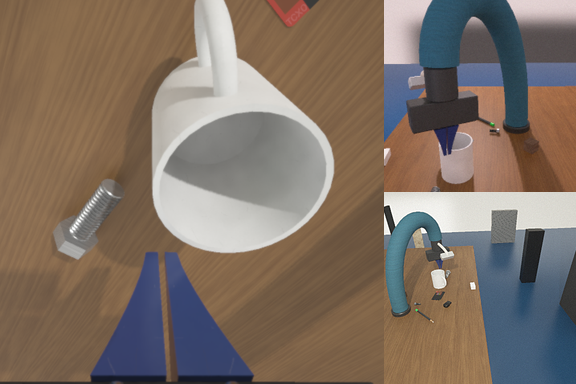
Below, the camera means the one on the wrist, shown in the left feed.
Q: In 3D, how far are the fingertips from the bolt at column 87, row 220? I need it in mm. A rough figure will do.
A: 92
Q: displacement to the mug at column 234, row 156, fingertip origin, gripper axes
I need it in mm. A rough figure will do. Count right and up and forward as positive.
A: (57, 17, 85)
